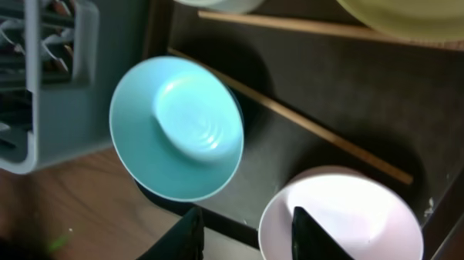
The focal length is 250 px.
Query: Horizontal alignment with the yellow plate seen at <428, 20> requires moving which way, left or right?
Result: Right
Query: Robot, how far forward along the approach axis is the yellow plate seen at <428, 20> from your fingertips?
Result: 123 millimeters
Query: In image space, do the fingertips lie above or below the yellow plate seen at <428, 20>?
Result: Below
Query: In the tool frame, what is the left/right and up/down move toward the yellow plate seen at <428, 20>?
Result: Right by 130 millimeters, then up by 74 millimeters
